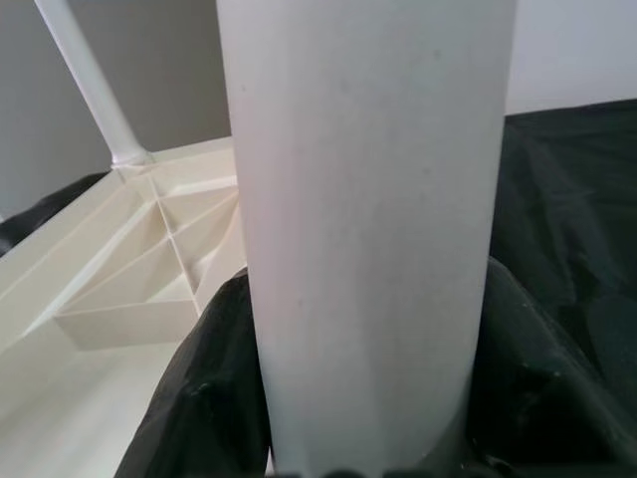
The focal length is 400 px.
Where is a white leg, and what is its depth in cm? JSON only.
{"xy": [368, 102], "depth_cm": 5.0}
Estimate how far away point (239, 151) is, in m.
0.059
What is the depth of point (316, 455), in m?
0.062
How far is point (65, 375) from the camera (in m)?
0.240
